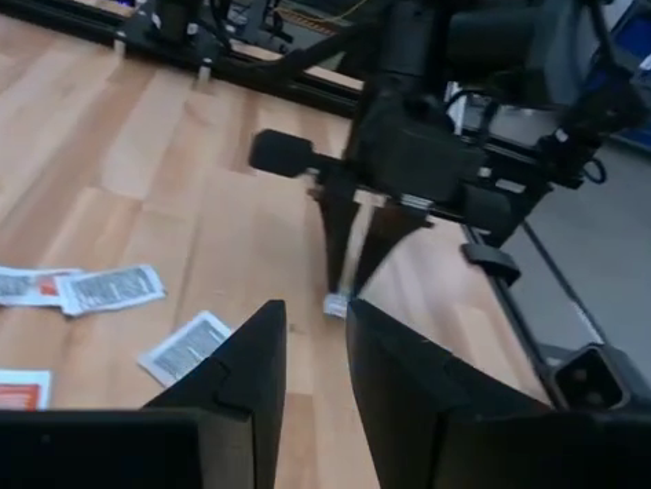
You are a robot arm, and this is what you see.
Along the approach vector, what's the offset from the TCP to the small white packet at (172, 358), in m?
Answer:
0.120 meters.
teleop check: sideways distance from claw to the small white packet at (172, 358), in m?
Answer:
0.071 meters to the left.
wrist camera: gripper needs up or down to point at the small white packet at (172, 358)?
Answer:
Down.
